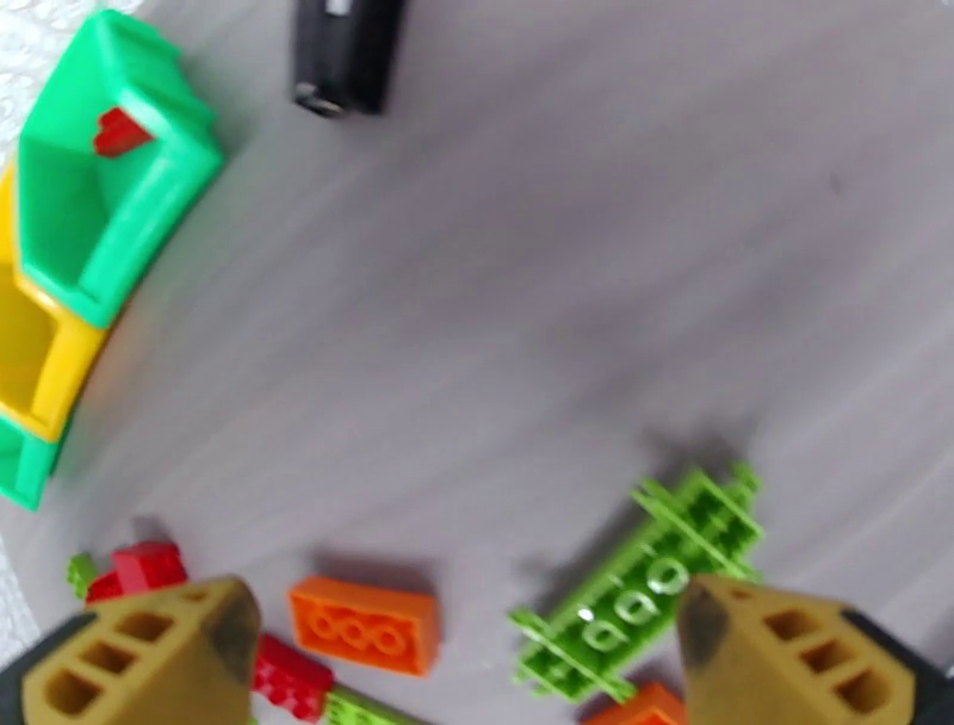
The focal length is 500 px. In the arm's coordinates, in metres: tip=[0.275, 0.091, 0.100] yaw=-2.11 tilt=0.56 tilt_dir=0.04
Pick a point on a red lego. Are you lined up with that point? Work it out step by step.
Red lego: pixel (150, 564)
Where the gripper would land: (561, 497)
Offset right in the image: about -0.220 m
Offset up in the image: about -0.065 m
Image right, in the arm's axes = (cos(yaw), sin(yaw)) = (cos(-2.11), sin(-2.11)) = (-0.513, -0.858)
Image up, in the arm's axes = (-sin(yaw), cos(yaw)) = (0.858, -0.513)
Move = offset right * image right + offset up * image up = -0.220 * (-0.513, -0.858) + (-0.065) * (0.858, -0.513) = (0.057, 0.222) m
New position = tip + move = (0.275, 0.091) + (0.057, 0.222) = (0.332, 0.313) m
Length of the move = sqrt(0.057^2 + 0.222^2) = 0.229 m
Lined up (within 0.02 m)? 0.229 >= 0.02, so no
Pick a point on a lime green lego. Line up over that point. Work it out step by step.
Lime green lego: pixel (700, 530)
Where the gripper would land: (561, 497)
Offset right in the image: about 0.049 m
Offset up in the image: about -0.006 m
Image right, in the arm's axes = (cos(yaw), sin(yaw)) = (cos(-2.11), sin(-2.11)) = (-0.513, -0.858)
Image up, in the arm's axes = (-sin(yaw), cos(yaw)) = (0.858, -0.513)
Move = offset right * image right + offset up * image up = 0.049 * (-0.513, -0.858) + (-0.006) * (0.858, -0.513) = (-0.030, -0.039) m
New position = tip + move = (0.275, 0.091) + (-0.030, -0.039) = (0.245, 0.052) m
Length of the move = sqrt((-0.030)^2 + (-0.039)^2) = 0.049 m
Lined up before the move (within 0.02 m)? 0.049 >= 0.02, so no
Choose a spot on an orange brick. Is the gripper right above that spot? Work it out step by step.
Orange brick: pixel (365, 625)
Where the gripper would land: (561, 497)
Offset right in the image: about -0.074 m
Offset up in the image: about -0.058 m
Image right, in the arm's axes = (cos(yaw), sin(yaw)) = (cos(-2.11), sin(-2.11)) = (-0.513, -0.858)
Image up, in the arm's axes = (-sin(yaw), cos(yaw)) = (0.858, -0.513)
Move = offset right * image right + offset up * image up = -0.074 * (-0.513, -0.858) + (-0.058) * (0.858, -0.513) = (-0.012, 0.093) m
New position = tip + move = (0.275, 0.091) + (-0.012, 0.093) = (0.263, 0.184) m
Length of the move = sqrt((-0.012)^2 + 0.093^2) = 0.094 m
Lined up (within 0.02 m)? 0.094 >= 0.02, so no
